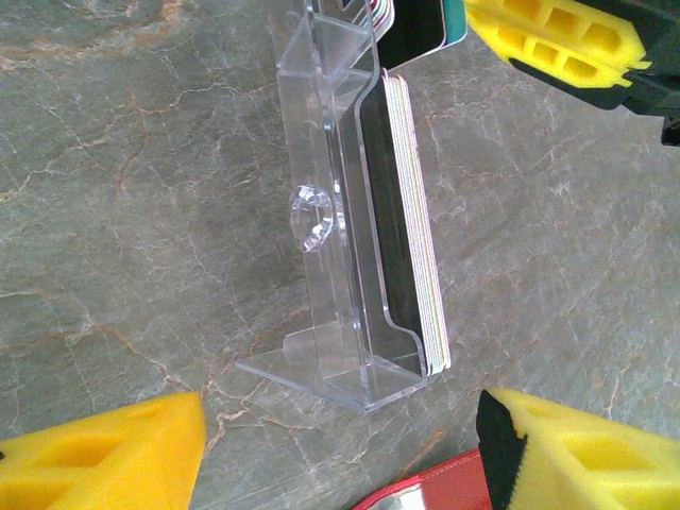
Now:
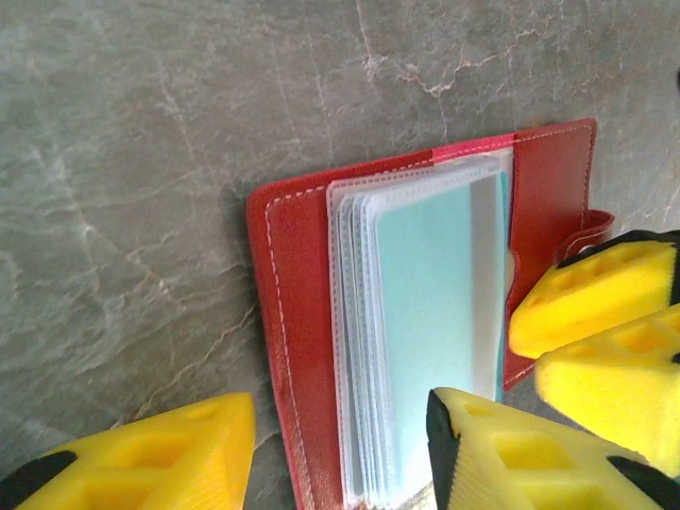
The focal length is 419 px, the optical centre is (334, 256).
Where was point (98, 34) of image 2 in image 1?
out of view
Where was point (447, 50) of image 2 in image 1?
[359, 434]
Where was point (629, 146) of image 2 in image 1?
[539, 392]
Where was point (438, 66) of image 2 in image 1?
[355, 446]
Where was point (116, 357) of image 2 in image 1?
out of view
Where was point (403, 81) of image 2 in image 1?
[333, 467]
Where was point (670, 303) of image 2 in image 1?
out of view
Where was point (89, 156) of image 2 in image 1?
out of view
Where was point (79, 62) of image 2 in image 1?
out of view
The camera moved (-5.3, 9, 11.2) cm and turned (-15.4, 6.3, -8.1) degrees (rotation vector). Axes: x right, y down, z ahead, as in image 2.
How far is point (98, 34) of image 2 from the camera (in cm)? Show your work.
Same point in image 1: out of view, so can't triangulate
Depth by eye ≈ 6.7 cm
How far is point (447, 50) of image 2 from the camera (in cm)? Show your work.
Same point in image 1: (359, 434)
Lens distortion: small
Without the rotation = (359, 434) rotated by (15.4, -6.3, 8.1) degrees = (297, 311)
Shift in y = 311 - 50 = 261 px
Pixels from centre = 311 - 256 = 55 px
Depth = (focal length * move down - pixels from centre * move ahead) / shift = (419 * 9 - 55 * 11.2) / 261 = (3771 - 616) / 261 = 3155 / 261 = 12.1 cm
